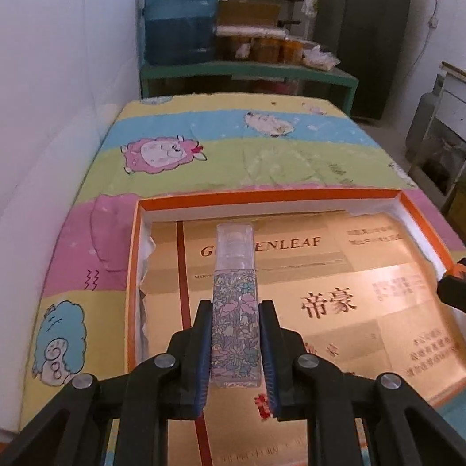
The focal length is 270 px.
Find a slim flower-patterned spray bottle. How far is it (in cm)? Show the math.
Location: (234, 319)
Edges: (212, 305), (258, 305)
Size in the image = 258 − 212 = 46 px
Real size ≈ 1.9 cm
Distance from the camera = focal length × real size / size in the image = 270 × 1.9 / 46 = 11.2 cm
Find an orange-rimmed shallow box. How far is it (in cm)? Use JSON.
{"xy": [267, 196], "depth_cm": 26.2}
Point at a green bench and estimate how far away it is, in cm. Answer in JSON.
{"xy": [248, 68], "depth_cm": 80.2}
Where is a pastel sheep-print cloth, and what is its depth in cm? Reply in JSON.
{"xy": [241, 142], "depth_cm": 39.4}
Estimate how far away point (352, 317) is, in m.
0.201
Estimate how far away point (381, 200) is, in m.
0.290
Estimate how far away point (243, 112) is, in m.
0.485
